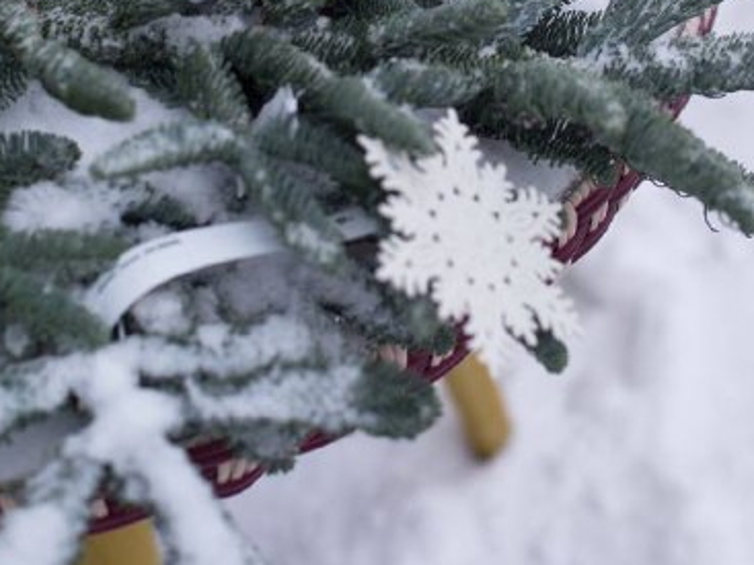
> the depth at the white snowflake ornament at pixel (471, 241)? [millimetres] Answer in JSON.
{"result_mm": 1002}
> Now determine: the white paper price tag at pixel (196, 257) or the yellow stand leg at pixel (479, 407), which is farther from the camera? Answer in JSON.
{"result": "yellow stand leg"}
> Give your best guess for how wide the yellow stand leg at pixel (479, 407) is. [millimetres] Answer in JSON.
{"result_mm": 32}
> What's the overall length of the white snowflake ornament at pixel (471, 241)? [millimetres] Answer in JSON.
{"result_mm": 110}
